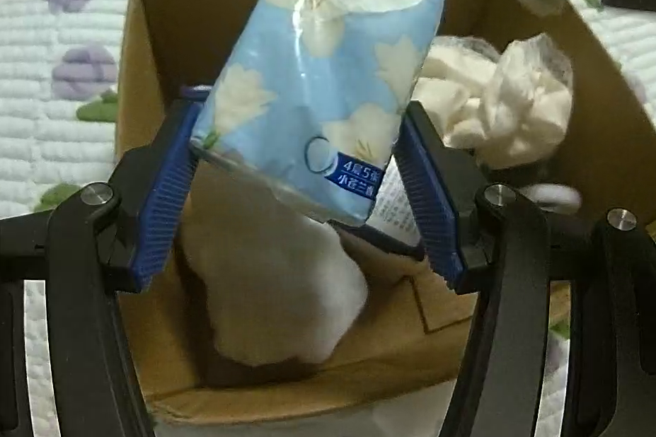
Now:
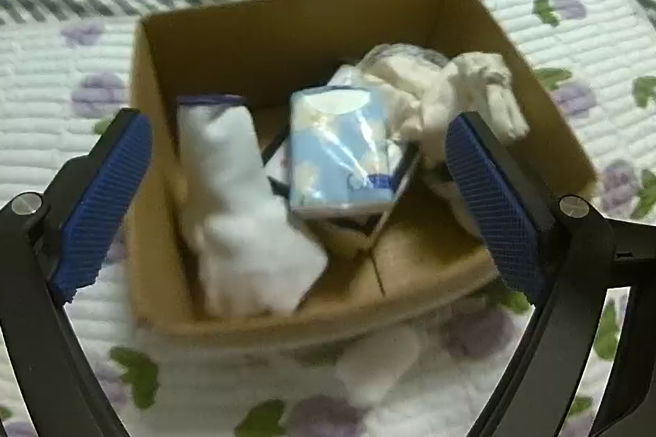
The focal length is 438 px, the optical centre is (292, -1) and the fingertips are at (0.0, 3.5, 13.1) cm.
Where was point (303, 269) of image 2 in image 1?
[341, 304]
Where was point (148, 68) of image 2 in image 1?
[143, 40]
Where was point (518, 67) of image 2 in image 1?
[591, 57]
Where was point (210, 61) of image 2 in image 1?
[217, 33]
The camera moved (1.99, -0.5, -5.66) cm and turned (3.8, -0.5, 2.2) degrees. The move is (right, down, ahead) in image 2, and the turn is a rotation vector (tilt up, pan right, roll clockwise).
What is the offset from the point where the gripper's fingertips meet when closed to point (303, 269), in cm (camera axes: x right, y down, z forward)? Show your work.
In image 1: (341, 304)
Lens distortion: too large to triangulate
Estimated depth ≈ 19.0 cm
Right of the camera ≈ 0.6 cm
Down from the camera ≈ 13.5 cm
Offset = (right, down, depth) - fingertips = (0.6, 13.5, 19.0) - (0.0, 3.5, 13.1) = (0.6, 10.0, 5.9) cm
Would closing now pinch that exact spot? no
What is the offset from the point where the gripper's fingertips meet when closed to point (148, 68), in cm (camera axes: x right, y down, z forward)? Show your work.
In image 1: (143, 40)
Lens distortion: too large to triangulate
Estimated depth ≈ 25.5 cm
Right of the camera ≈ -8.7 cm
Down from the camera ≈ 4.2 cm
Offset = (right, down, depth) - fingertips = (-8.7, 4.2, 25.5) - (0.0, 3.5, 13.1) = (-8.7, 0.7, 12.4) cm
Would closing now pinch that exact spot? no
